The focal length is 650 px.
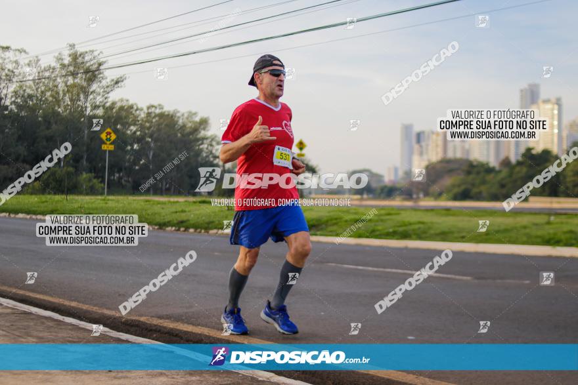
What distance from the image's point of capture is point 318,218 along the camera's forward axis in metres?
20.9

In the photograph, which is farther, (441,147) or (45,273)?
(441,147)

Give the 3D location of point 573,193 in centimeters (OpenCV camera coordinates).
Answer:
(1594, 4, 3641)

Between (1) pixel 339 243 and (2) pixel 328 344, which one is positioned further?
(1) pixel 339 243

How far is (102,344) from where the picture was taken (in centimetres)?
458

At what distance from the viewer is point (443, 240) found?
16.2 m

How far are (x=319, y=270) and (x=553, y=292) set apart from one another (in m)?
3.45

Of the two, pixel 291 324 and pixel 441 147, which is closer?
pixel 291 324

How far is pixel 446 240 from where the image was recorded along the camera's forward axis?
16156mm

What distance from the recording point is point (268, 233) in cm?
515

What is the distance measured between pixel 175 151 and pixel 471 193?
82.1 feet

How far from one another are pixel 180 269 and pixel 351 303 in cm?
370

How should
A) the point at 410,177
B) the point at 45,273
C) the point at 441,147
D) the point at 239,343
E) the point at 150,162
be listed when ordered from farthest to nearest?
the point at 441,147, the point at 150,162, the point at 410,177, the point at 45,273, the point at 239,343

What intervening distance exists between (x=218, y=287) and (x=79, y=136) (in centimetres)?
996

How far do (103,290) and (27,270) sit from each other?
8.24 ft

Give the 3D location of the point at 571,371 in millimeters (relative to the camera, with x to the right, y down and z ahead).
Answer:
(1878, 1194, 4320)

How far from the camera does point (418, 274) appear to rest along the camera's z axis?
9750 mm

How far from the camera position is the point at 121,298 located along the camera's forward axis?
7238 mm

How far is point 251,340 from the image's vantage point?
4.88 metres

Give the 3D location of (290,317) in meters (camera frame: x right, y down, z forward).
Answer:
(0.02, 1.18, 6.10)

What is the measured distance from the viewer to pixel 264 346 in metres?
4.63

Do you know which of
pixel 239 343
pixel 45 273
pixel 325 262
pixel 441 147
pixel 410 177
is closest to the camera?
pixel 239 343

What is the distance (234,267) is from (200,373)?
5.23ft
